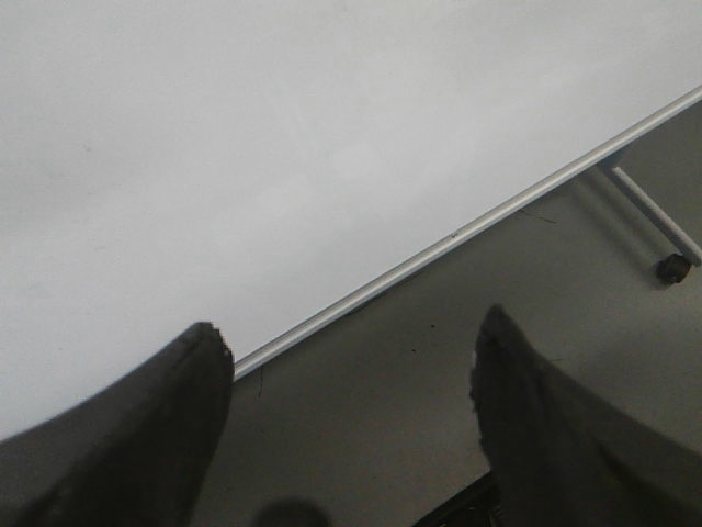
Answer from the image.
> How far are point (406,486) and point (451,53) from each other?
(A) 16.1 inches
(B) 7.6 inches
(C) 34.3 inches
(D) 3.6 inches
C
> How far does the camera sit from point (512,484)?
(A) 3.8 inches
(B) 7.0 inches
A
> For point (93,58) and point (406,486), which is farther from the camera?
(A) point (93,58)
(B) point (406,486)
B
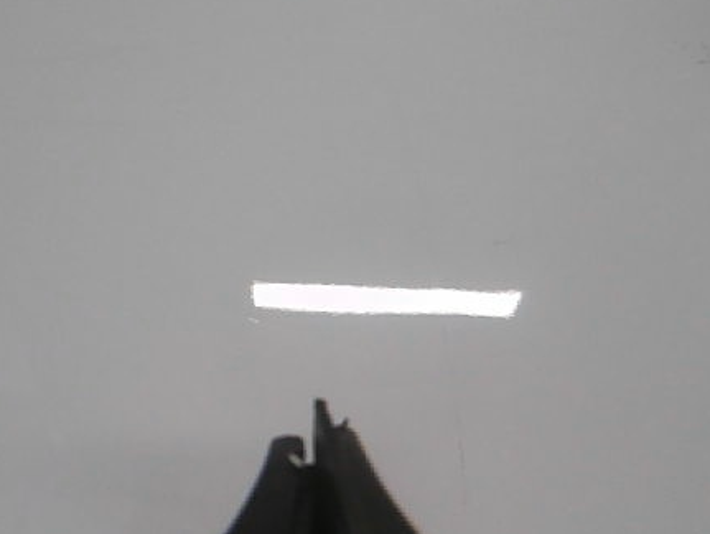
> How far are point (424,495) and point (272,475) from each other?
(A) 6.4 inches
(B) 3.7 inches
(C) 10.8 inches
C
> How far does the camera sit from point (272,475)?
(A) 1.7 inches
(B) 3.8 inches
B
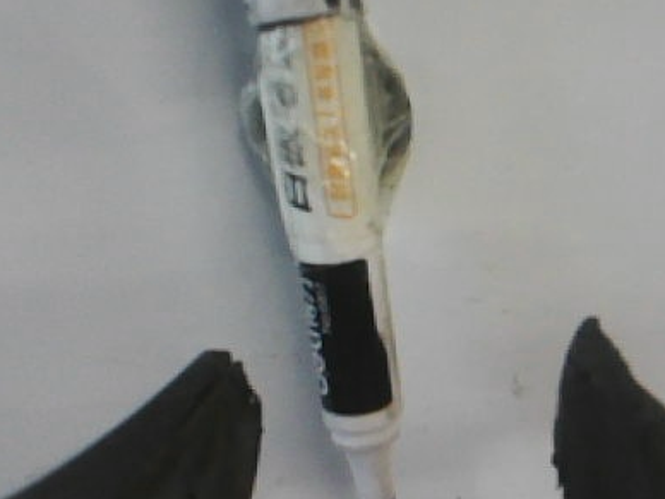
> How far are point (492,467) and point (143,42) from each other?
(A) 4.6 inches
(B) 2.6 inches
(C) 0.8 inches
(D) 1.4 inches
A
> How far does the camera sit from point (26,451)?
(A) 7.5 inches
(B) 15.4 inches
A
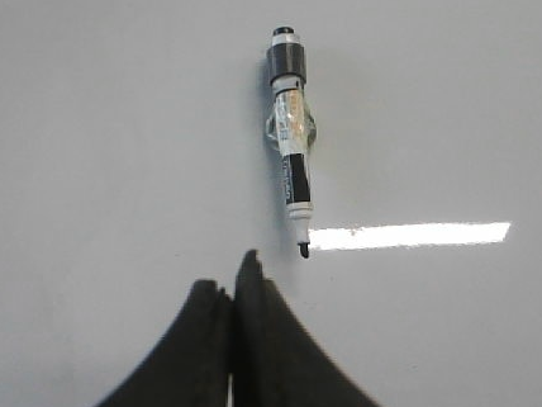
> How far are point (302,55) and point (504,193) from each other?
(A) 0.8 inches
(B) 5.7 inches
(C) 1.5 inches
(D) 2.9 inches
B
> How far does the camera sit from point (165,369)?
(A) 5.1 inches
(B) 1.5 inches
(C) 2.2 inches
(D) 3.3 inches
D
